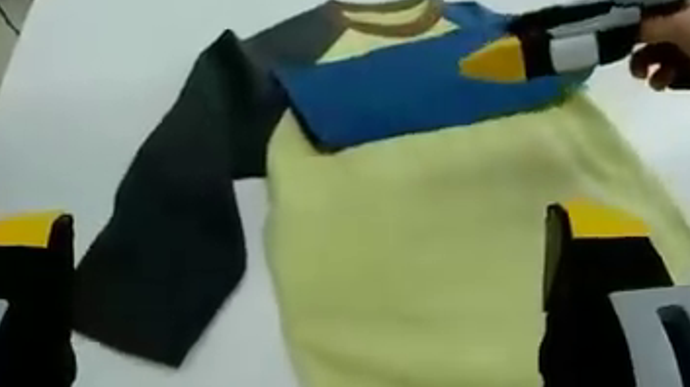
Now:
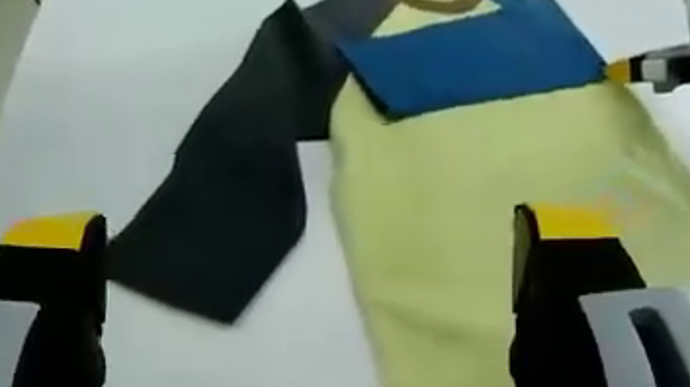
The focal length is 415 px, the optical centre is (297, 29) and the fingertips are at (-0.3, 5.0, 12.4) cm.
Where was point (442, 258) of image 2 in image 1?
[381, 297]
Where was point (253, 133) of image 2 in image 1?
[190, 170]
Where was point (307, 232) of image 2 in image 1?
[246, 273]
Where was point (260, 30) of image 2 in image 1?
[198, 63]
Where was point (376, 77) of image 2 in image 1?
[314, 109]
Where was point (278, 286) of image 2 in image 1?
[219, 329]
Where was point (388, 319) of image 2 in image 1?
[317, 363]
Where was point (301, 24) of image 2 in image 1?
[239, 56]
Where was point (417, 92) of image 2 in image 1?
[359, 122]
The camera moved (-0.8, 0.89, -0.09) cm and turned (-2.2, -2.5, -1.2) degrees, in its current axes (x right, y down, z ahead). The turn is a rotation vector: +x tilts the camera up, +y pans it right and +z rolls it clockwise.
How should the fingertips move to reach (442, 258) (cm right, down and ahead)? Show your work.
In image 1: (381, 297)
Lens distortion: too large to triangulate
Depth by eye ≈ 22.6 cm
Right of the camera ≈ 9.4 cm
Down from the camera ≈ 14.8 cm
From the fingertips = (right, down, depth) − fingertips = (9.4, 14.8, 22.6) − (-0.3, 5.0, 12.4) = (9.7, 9.8, 10.2) cm
Between the fingers? no
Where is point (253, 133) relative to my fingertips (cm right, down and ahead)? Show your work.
In image 1: (190, 170)
Lens distortion: too large to triangulate
Depth by eye ≈ 29.2 cm
Right of the camera ≈ -3.2 cm
Down from the camera ≈ 7.5 cm
From the fingertips = (right, down, depth) − fingertips = (-3.2, 7.5, 29.2) − (-0.3, 5.0, 12.4) = (-2.9, 2.5, 16.8) cm
Between the fingers? no
